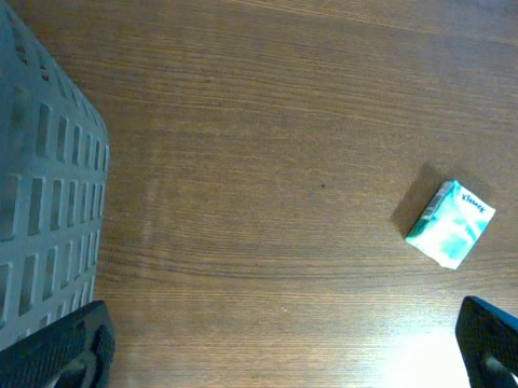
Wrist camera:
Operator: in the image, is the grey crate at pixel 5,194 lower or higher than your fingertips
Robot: Higher.
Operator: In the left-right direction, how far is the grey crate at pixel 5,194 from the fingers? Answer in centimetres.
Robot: Left: 11.1 cm.
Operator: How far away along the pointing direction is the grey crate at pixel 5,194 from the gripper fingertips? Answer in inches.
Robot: 2.1 in.
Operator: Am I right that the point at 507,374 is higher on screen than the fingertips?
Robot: No.
